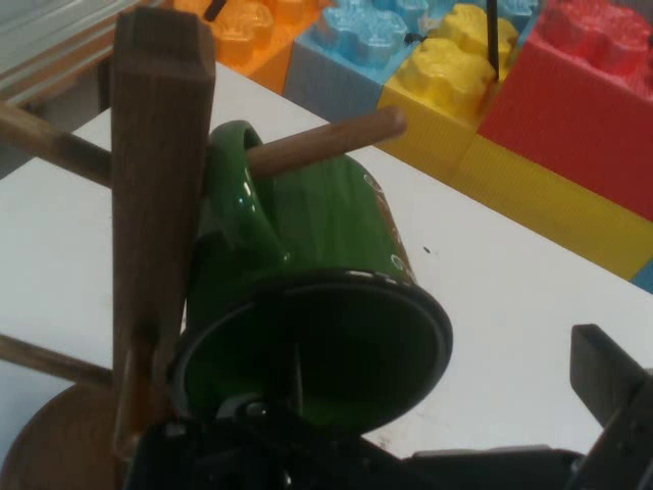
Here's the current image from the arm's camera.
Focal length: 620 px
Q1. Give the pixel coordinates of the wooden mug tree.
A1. 154,204

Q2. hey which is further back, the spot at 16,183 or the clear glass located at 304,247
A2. I don't see any clear glass in this image.

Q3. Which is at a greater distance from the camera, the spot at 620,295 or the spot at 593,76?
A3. The spot at 593,76

